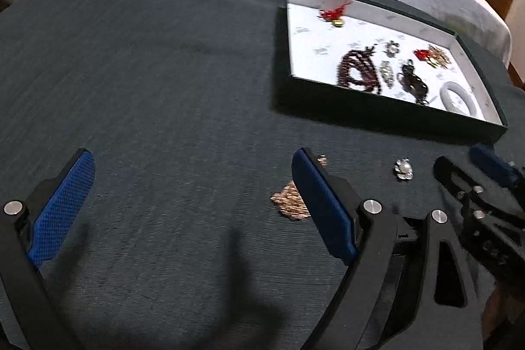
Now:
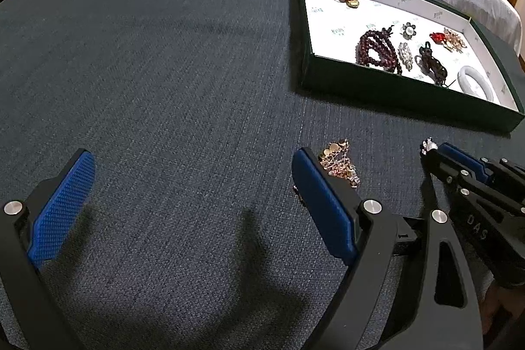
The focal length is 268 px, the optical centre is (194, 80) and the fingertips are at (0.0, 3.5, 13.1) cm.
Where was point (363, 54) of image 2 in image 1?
[344, 73]
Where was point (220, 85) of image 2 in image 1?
[206, 102]
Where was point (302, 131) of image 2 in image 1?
[281, 147]
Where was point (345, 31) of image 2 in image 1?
[328, 50]
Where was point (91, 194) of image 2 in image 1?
[87, 200]
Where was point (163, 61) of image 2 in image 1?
[153, 78]
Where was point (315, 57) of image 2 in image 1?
[295, 79]
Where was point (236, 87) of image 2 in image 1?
[220, 105]
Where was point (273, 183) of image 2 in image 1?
[253, 194]
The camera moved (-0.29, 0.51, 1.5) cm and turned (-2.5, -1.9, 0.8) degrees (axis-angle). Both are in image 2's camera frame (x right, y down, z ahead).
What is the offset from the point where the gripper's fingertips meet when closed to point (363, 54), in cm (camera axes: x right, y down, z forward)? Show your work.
In image 1: (344, 73)
Lens distortion: too large to triangulate
Depth by eye ≈ 22.2 cm
Right of the camera ≈ 16.5 cm
Down from the camera ≈ -2.5 cm
Offset = (right, down, depth) − fingertips = (16.5, -2.5, 22.2) − (0.0, 3.5, 13.1) = (16.5, -6.0, 9.1) cm
If I closed now, would that point be between the fingertips? no
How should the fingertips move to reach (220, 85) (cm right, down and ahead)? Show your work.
In image 1: (206, 102)
Lens distortion: small
With the camera's turn undone = (206, 102) rotated by (2.5, 1.9, -0.8) degrees = (215, 90)
Shift in x = 215 − 220 = -5 px, too small to triangulate
Depth by eye ≈ 21.2 cm
Right of the camera = (x − centre x) × depth ÷ focal length = (220 − 194) × 21.2 ÷ 268 = 2.1 cm
Down from the camera = (y − centre y) × depth ÷ focal length = (85 − 80) × 21.2 ÷ 268 = 0.4 cm
Offset = (right, down, depth) − fingertips = (2.1, 0.4, 21.2) − (0.0, 3.5, 13.1) = (2.1, -3.1, 8.1) cm
If I closed now, would that point be between the fingertips? no
